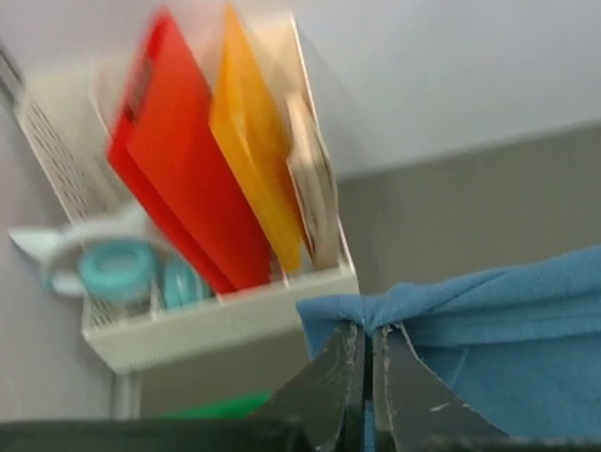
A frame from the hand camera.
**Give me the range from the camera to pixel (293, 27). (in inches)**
27.6 inches

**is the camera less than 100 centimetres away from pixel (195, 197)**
yes

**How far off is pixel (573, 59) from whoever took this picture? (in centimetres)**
79.0 centimetres

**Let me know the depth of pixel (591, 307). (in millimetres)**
145 millimetres

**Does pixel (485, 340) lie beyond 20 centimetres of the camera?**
no

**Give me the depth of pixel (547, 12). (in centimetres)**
73.2 centimetres

